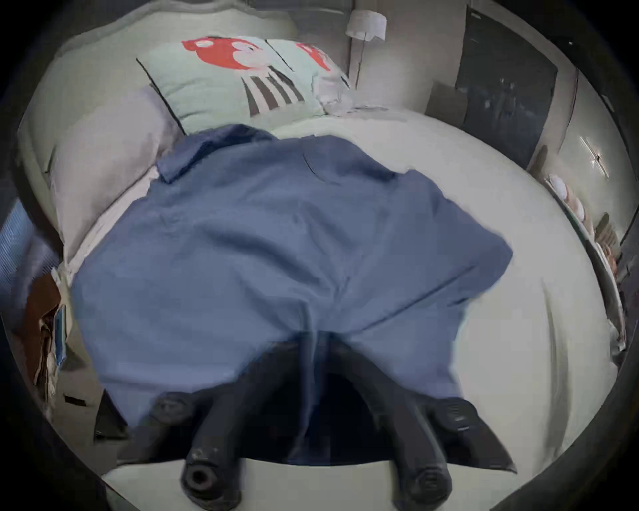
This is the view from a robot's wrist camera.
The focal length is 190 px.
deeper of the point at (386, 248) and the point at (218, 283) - the point at (386, 248)
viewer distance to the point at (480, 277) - 16.0 cm
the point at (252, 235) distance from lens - 16.7 cm
